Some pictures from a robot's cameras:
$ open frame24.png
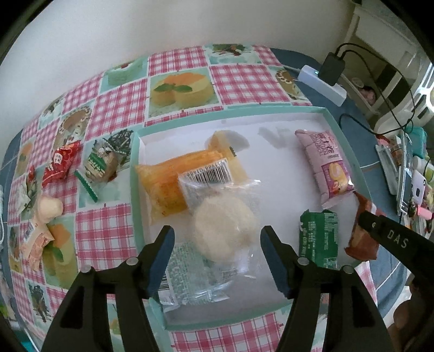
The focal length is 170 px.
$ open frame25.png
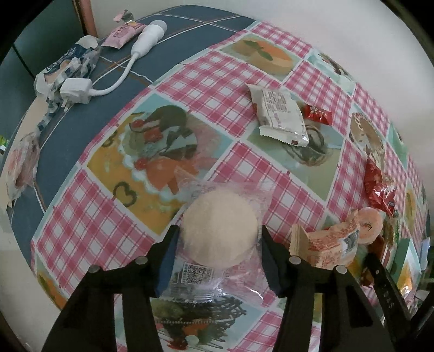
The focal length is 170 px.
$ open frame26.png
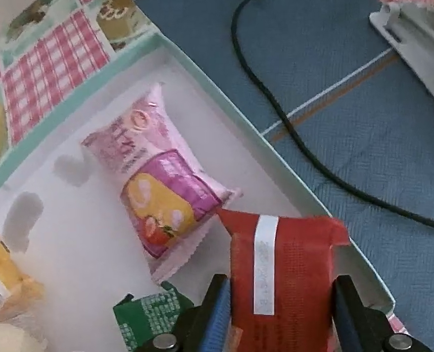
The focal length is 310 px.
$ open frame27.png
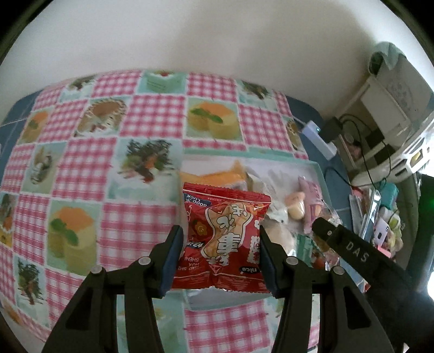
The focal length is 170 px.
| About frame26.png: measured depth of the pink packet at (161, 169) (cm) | 16 |
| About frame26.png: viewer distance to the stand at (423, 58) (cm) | 19 |
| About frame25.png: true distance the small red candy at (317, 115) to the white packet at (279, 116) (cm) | 7 |
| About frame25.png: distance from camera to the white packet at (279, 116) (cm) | 16 |
